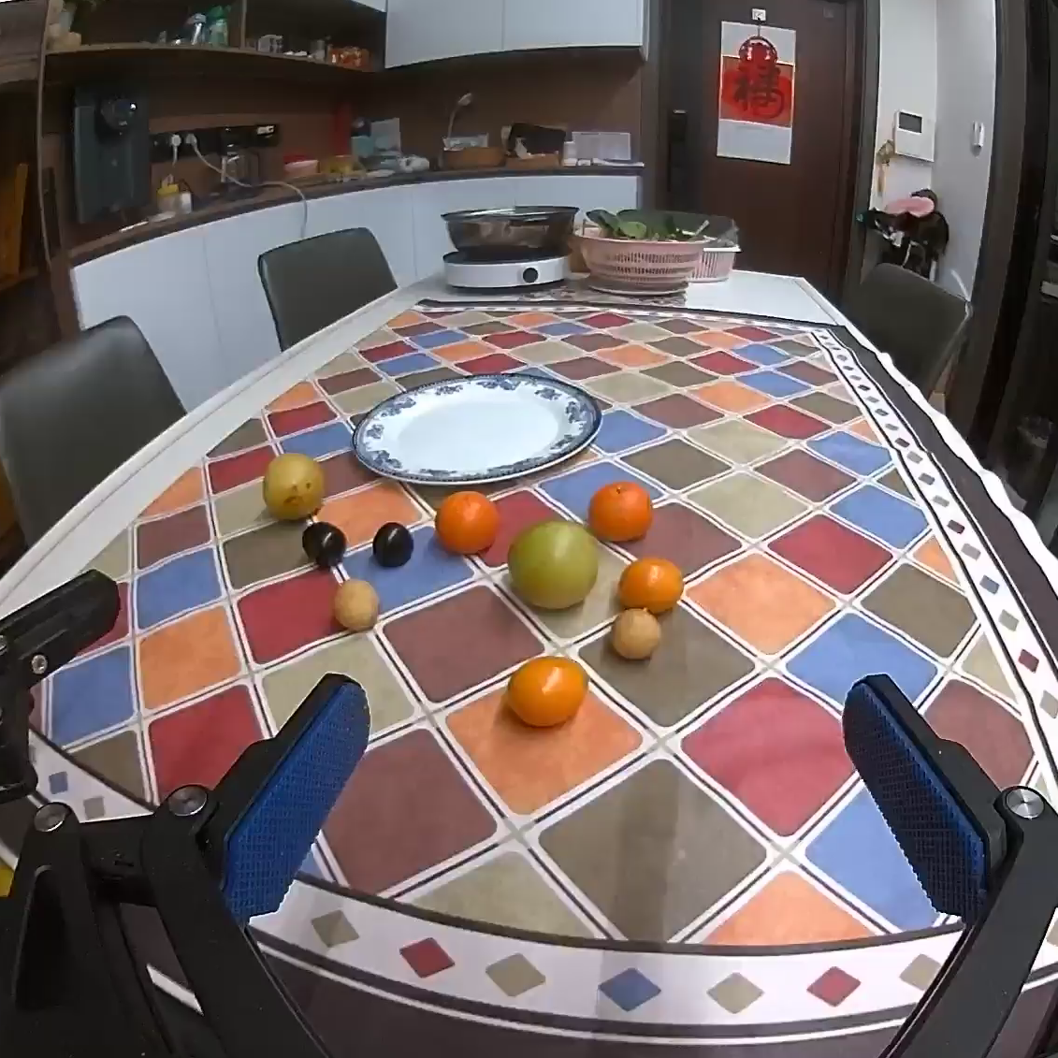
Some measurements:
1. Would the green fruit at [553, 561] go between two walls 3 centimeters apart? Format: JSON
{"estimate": false}
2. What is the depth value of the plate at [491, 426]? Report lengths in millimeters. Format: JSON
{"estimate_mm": 503}
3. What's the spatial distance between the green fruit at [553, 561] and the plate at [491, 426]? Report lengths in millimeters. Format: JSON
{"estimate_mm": 246}
